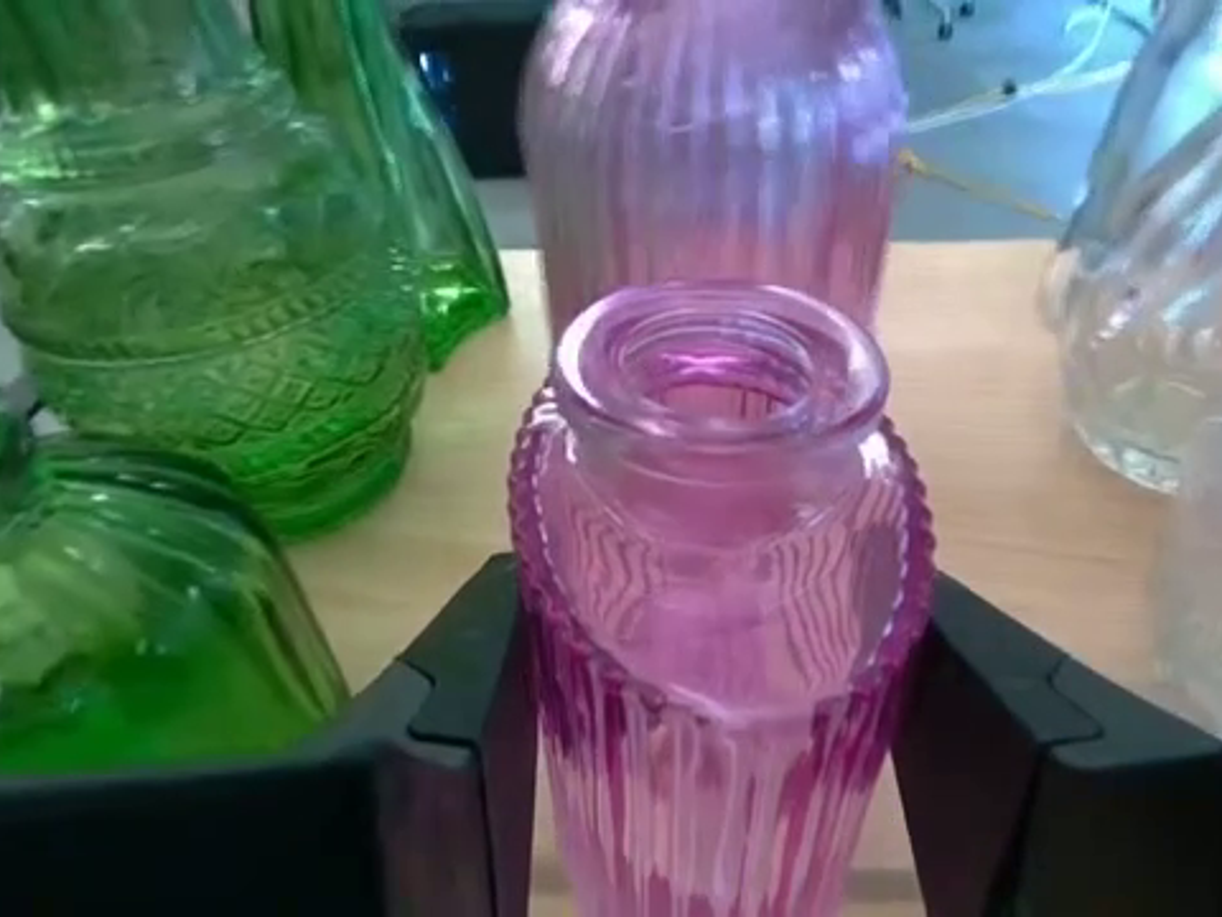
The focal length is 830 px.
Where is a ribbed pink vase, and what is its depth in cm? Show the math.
Pixel: (721, 497)
Edge pixels: (525, 599), (927, 599)
Size in pixels = 927 − 525 = 402 px
Physical size ≈ 4.1 cm
Distance from the camera = focal length × physical size / size in pixels = 830 × 4.1 / 402 = 8.5 cm
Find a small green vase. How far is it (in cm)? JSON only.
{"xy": [199, 258], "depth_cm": 13.4}
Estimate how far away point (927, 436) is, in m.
0.187
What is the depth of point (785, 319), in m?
0.098
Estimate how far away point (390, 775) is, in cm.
4.0
